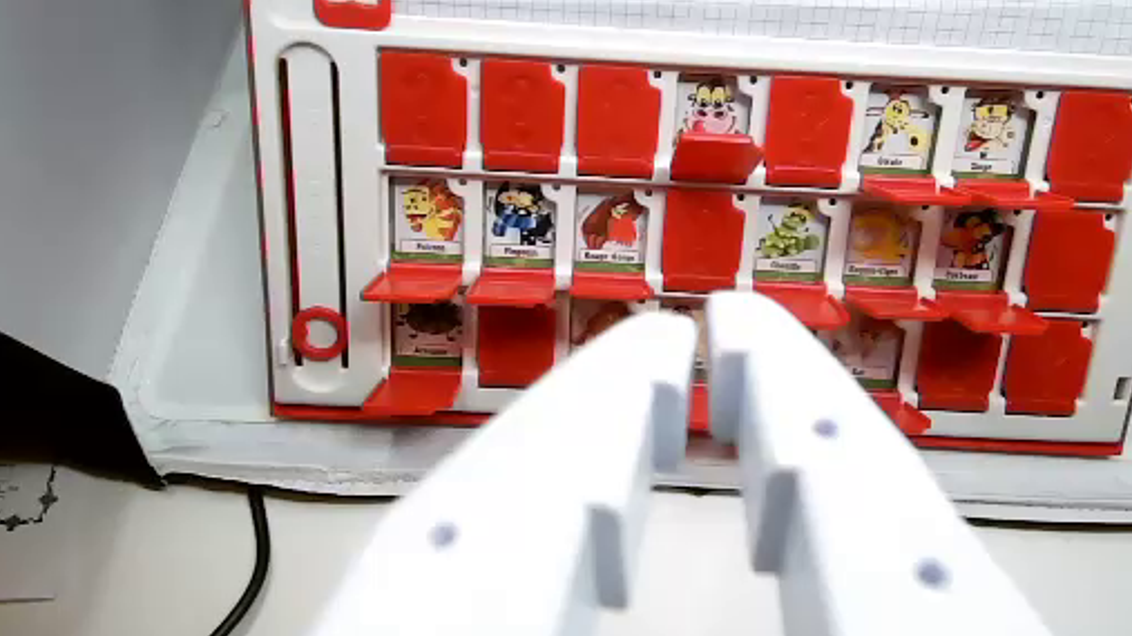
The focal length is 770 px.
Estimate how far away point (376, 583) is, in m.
0.058
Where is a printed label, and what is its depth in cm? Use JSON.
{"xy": [516, 206], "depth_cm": 27.2}
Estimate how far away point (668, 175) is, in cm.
26.3
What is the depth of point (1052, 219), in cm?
27.0
